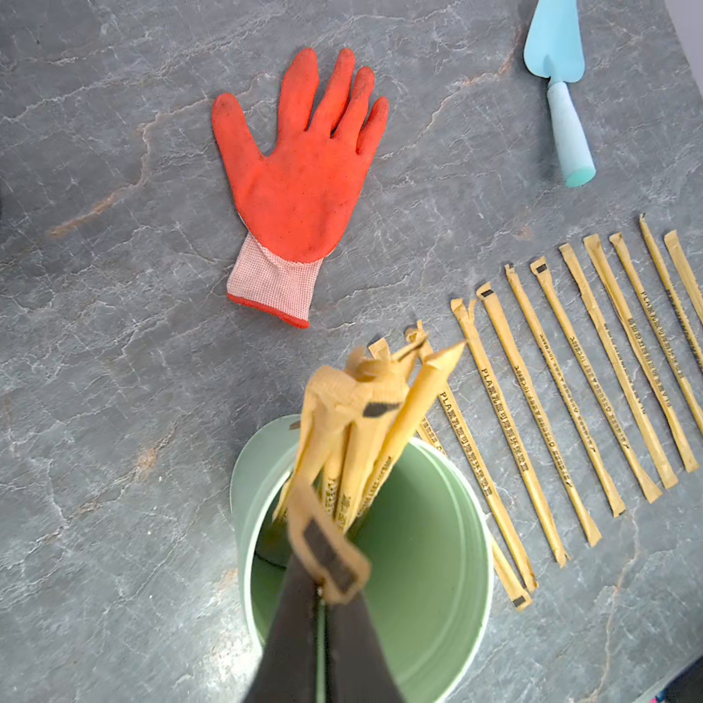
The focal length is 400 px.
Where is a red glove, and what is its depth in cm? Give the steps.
Location: (296, 188)
Edges: (229, 297), (317, 70)
Apparent span = √((317 − 229)² + (297 − 70)²) = 243 px
Real span ≈ 20.1 cm
Depth = focal length × real span ÷ apparent span = 400 × 20.1 ÷ 243 = 33.1 cm
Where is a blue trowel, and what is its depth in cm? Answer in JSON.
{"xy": [553, 45], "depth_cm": 39.6}
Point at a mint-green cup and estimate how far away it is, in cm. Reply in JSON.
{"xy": [440, 589], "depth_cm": 18.9}
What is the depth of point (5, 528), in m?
0.258
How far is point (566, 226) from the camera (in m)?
0.392
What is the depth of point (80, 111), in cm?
30.0
